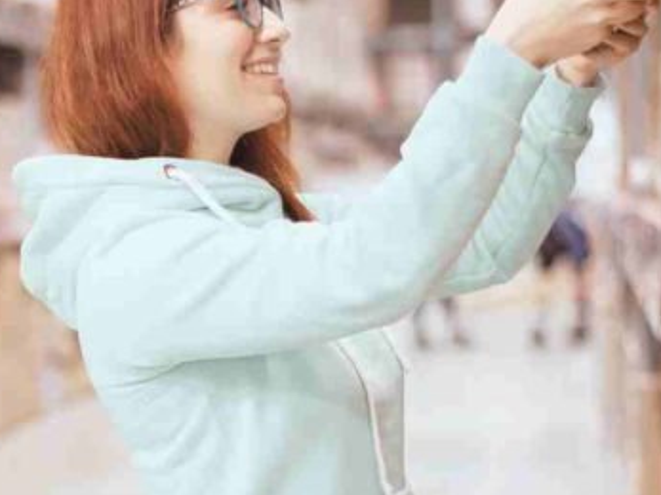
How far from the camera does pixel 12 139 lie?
28.1 ft

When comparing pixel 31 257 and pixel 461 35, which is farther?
pixel 461 35

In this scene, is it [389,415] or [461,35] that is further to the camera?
[461,35]

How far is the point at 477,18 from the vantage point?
16795 mm

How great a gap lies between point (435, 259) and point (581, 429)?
7117 millimetres

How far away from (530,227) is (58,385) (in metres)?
7.43

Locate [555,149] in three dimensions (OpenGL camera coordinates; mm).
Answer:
(209, 91, -1888)

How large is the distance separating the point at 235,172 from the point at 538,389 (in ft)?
28.0

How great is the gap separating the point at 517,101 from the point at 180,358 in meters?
0.38

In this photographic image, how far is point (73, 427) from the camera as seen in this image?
8577 mm

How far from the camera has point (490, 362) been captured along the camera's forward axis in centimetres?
1178

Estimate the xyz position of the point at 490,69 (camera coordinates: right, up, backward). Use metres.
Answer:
(0.11, 0.13, -1.45)

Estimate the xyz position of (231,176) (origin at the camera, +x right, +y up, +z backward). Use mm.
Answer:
(-90, 65, -1788)

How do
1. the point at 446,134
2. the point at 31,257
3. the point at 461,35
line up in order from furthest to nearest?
the point at 461,35, the point at 31,257, the point at 446,134

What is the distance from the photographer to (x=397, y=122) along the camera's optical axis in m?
18.2

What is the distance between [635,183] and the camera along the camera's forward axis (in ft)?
14.5

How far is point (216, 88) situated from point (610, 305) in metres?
5.26

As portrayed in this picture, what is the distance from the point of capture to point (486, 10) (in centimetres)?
1684

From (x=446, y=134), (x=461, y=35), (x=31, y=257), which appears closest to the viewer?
(x=446, y=134)

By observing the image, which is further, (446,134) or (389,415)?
(389,415)

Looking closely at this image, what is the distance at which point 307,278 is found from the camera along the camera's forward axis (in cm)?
154

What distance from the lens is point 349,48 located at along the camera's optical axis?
53.4 feet

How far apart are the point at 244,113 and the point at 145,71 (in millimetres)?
103
